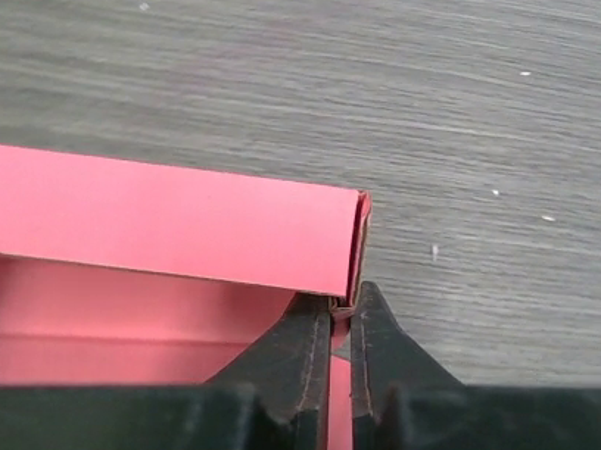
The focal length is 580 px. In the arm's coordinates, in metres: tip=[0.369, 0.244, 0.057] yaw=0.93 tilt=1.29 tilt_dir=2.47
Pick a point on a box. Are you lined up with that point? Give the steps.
Box: pixel (167, 305)
Spot straight below the gripper: (340, 293)
Gap right in the picture ≈ -0.051 m
Gap up in the picture ≈ 0.005 m, ignoring height (the point only appears below the landing spot because of the viewpoint)
Picture right, in the arm's axes = (cos(yaw), sin(yaw)) = (cos(0.93), sin(0.93)) = (0.598, 0.802)
Picture up, in the arm's axes = (-sin(yaw), cos(yaw)) = (-0.802, 0.598)
Move = gap right × picture right + gap up × picture up = -0.051 × (0.598, 0.802) + 0.005 × (-0.802, 0.598) = (-0.035, -0.038) m
Target = tip + move = (0.369, 0.244) + (-0.035, -0.038) = (0.334, 0.206) m
Distance to move = √((-0.035)² + (-0.038)²) = 0.052 m
Lined up (within 0.02 m)? 0.052 ≥ 0.02, so no
